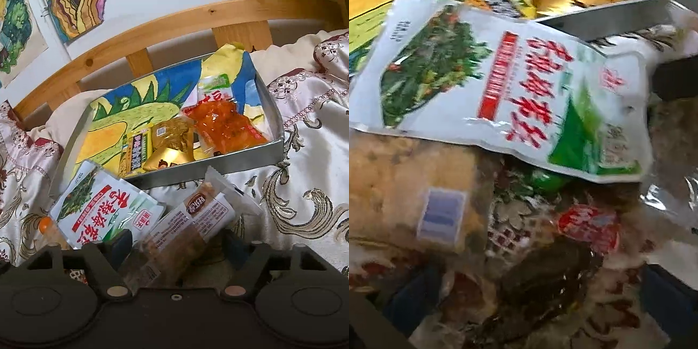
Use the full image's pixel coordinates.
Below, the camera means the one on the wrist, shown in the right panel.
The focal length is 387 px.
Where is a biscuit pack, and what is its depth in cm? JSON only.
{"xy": [419, 189], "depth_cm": 15.1}
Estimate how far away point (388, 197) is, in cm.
14.8
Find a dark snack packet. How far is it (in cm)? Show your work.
Position in the image: (542, 284)
Edge pixels: (512, 267), (553, 318)
Apparent size = √((553 - 512)² + (318 - 267)²) = 65 px
True size ≈ 2.6 cm
Depth = focal length × true size / apparent size = 387 × 2.6 / 65 = 15.5 cm
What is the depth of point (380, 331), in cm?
7.5
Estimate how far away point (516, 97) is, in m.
0.180
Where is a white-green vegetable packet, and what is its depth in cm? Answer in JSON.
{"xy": [502, 91], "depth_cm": 17.8}
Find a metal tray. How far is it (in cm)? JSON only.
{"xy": [622, 19], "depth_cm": 24.5}
